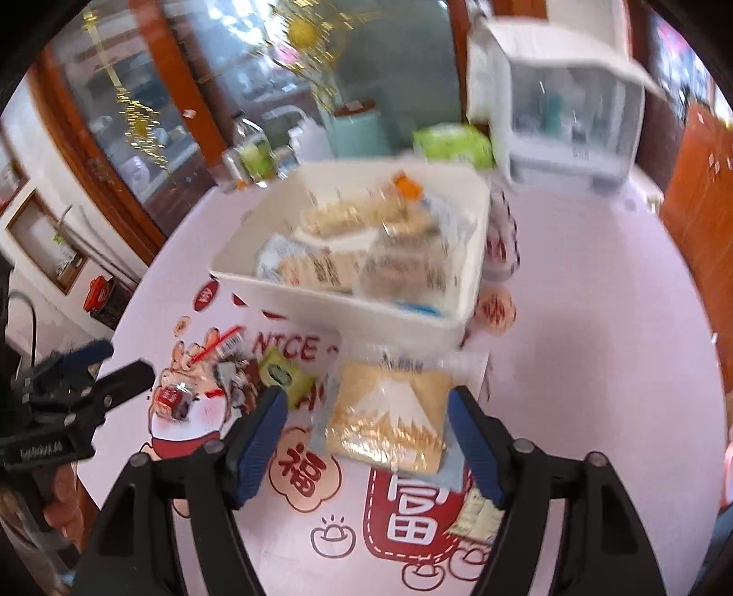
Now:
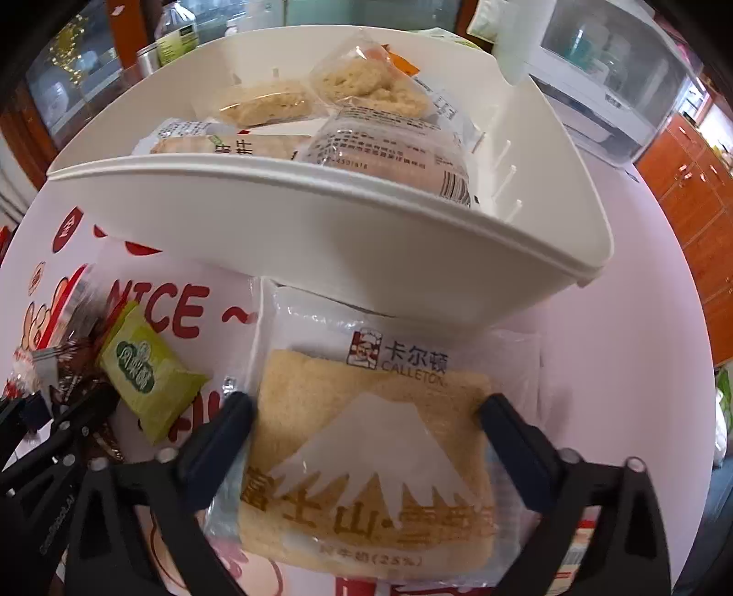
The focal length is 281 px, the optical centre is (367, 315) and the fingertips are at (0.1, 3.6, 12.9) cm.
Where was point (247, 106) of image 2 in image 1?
[325, 227]
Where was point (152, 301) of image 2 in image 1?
[286, 344]
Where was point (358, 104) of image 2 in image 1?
[387, 227]
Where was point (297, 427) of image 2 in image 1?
[357, 394]
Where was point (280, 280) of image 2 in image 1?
[351, 333]
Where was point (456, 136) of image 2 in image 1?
[444, 242]
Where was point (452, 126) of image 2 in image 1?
[447, 230]
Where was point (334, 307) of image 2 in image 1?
[375, 344]
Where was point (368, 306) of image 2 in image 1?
[391, 342]
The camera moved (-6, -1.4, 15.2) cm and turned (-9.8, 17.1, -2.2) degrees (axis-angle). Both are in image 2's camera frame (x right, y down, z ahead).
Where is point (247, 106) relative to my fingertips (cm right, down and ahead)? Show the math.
In image 1: (325, 227)
Lens distortion: too large to triangulate
Depth ≈ 18.0 cm
Right of the camera ≈ -10.6 cm
Down from the camera ≈ -18.5 cm
From the fingertips = (right, down, depth) - fingertips = (-10.6, -18.5, 18.0) - (0.1, 3.6, 12.9) = (-10.7, -22.1, 5.1) cm
Between the fingers? no
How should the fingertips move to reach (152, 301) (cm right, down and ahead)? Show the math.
In image 1: (286, 344)
Lens distortion: too large to triangulate
Depth ≈ 13.4 cm
Right of the camera ≈ -13.1 cm
Down from the camera ≈ -0.8 cm
From the fingertips = (right, down, depth) - fingertips = (-13.1, -0.8, 13.4) - (0.1, 3.6, 12.9) = (-13.2, -4.4, 0.5) cm
Between the fingers? no
